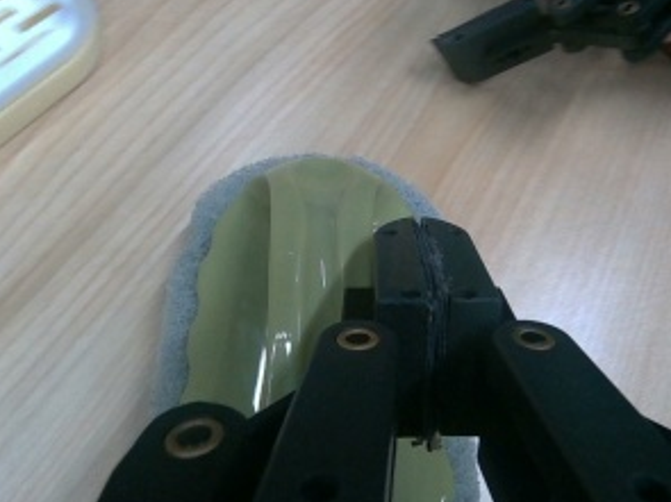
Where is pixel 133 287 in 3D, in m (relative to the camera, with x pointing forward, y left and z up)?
(0.152, 0.060, -0.011)

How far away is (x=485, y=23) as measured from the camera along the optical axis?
17.1 centimetres

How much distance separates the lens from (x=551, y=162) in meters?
0.18

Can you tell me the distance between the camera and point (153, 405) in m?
0.14

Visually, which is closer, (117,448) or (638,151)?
(117,448)

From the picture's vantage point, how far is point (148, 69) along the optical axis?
0.19 meters

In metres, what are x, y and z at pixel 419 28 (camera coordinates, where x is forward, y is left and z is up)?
(0.209, -0.036, 0.096)

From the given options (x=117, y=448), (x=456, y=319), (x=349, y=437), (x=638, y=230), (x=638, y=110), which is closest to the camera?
(x=349, y=437)

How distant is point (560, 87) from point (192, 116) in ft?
0.49

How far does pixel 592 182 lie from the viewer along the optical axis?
0.18m

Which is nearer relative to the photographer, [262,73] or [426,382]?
[426,382]

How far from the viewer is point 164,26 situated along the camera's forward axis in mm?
197

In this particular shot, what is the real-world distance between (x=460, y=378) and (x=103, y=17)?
195 mm

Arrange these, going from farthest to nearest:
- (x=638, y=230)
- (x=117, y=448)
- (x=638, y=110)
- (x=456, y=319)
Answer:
(x=638, y=110) → (x=638, y=230) → (x=117, y=448) → (x=456, y=319)

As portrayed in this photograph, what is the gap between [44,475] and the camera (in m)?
0.13

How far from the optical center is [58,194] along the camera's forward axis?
164 mm

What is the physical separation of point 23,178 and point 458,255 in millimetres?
144

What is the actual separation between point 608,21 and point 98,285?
0.588 feet

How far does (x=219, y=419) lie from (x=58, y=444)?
96mm

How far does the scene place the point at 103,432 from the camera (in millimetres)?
136

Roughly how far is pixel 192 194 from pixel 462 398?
0.12m

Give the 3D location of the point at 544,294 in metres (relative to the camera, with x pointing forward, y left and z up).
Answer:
(0.162, -0.071, -0.015)

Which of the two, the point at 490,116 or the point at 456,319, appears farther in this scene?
the point at 490,116
